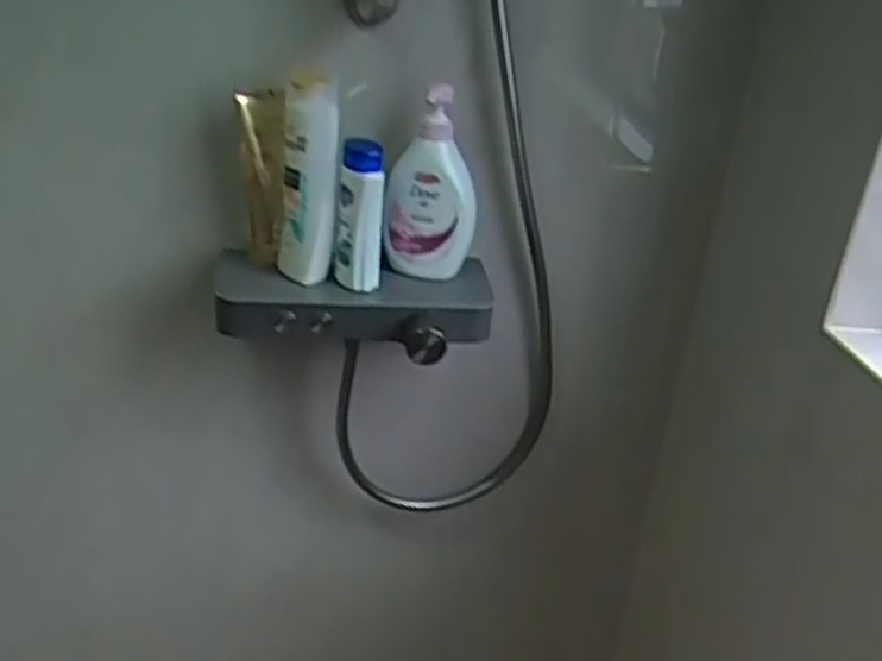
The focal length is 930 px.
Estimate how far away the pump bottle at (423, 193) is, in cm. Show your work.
Edge pixels: (438, 82), (426, 279)
True size ≈ 20.8 cm
Size in the image = sqrt((438 - 426)^2 + (279 - 82)^2) = 197 px
Depth = focal length * true size / size in the image = 930 * 20.8 / 197 = 98.2 cm
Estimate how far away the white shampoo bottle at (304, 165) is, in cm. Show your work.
Edge pixels: (314, 70), (303, 285)
True size ≈ 21.9 cm
Size in the image = sqrt((314 - 303)^2 + (285 - 70)^2) = 215 px
Depth = focal length * true size / size in the image = 930 * 21.9 / 215 = 94.7 cm
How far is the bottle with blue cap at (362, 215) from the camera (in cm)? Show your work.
Edge pixels: (364, 137), (356, 292)
True size ≈ 16.1 cm
Size in the image = sqrt((364 - 356)^2 + (292 - 137)^2) = 155 px
Depth = focal length * true size / size in the image = 930 * 16.1 / 155 = 96.6 cm
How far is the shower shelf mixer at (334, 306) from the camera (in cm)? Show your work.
Edge pixels: (215, 303), (492, 312)
True size ≈ 29.7 cm
Size in the image = sqrt((492 - 215)^2 + (312 - 303)^2) = 277 px
Depth = focal length * true size / size in the image = 930 * 29.7 / 277 = 99.7 cm
